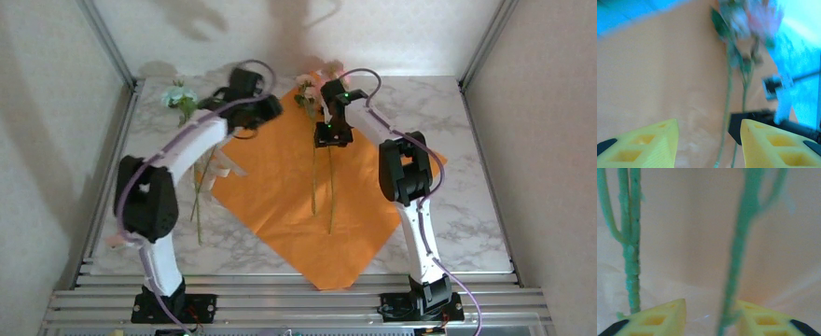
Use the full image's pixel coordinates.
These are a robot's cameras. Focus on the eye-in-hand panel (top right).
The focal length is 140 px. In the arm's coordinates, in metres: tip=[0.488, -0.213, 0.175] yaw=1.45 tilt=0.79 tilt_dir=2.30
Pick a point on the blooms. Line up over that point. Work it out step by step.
Blooms: pixel (751, 21)
Going straight down, the gripper lands at: (657, 104)
Offset right in the image ≈ 0.176 m
Offset up in the image ≈ 0.172 m
Image right, in the arm's axes = (cos(yaw), sin(yaw)) = (cos(1.45), sin(1.45)) = (0.121, 0.993)
Image up, in the arm's axes = (-sin(yaw), cos(yaw)) = (-0.993, 0.121)
Move = offset right × image right + offset up × image up = 0.176 × (0.121, 0.993) + 0.172 × (-0.993, 0.121) = (-0.149, 0.196) m
New position = tip + move = (0.488, -0.213) + (-0.149, 0.196) = (0.339, -0.017) m
Distance to move = √((-0.149)² + 0.196²) = 0.246 m
Lined up before the move (within 0.02 m)? 0.246 ≥ 0.02, so no
